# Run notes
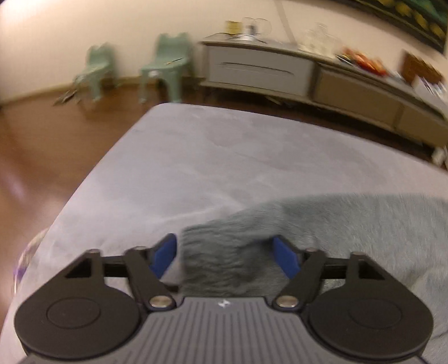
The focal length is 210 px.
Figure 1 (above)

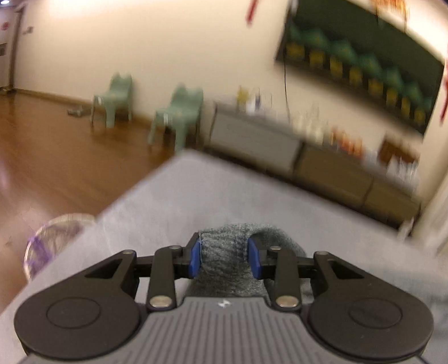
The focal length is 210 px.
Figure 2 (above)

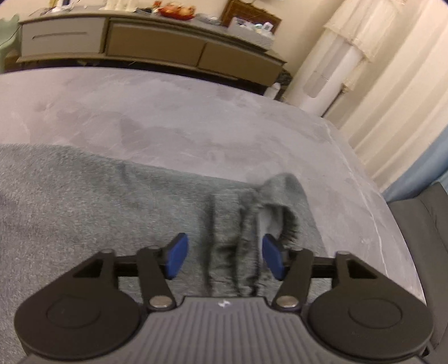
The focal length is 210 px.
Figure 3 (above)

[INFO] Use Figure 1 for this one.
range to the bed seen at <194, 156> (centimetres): 29
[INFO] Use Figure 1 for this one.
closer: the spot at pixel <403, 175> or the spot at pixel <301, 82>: spot at pixel <403, 175>
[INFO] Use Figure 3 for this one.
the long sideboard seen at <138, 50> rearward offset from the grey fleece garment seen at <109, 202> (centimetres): 86
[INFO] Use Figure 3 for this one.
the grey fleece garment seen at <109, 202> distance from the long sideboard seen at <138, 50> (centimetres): 126
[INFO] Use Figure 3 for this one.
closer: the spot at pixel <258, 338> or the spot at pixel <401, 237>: spot at pixel <258, 338>
